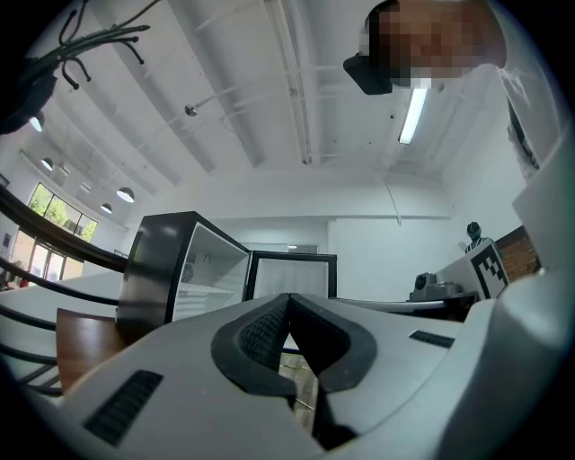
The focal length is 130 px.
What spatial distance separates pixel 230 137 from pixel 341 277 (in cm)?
363.3

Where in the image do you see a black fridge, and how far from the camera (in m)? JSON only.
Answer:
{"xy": [172, 270], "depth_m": 0.328}

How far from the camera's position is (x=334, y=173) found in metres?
2.887

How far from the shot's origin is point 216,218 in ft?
9.550

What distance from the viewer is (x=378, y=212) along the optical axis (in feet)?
7.598

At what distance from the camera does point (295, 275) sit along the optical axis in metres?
0.685

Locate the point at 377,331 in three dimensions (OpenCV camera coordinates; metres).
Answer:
(0.043, 0.048, 0.049)

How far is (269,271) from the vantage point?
2.296ft

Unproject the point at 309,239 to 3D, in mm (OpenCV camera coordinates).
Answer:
(452, 187, 2863)

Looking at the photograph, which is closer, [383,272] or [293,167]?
[383,272]

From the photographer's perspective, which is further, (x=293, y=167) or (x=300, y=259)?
(x=293, y=167)

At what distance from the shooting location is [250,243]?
3118 millimetres

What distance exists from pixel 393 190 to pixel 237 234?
12.232ft

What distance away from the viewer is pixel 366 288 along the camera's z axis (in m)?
1.941

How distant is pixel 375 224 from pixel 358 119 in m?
2.038

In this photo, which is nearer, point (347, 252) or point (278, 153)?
point (347, 252)

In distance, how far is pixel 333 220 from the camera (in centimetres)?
256.0

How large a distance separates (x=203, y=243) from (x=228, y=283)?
26.8cm
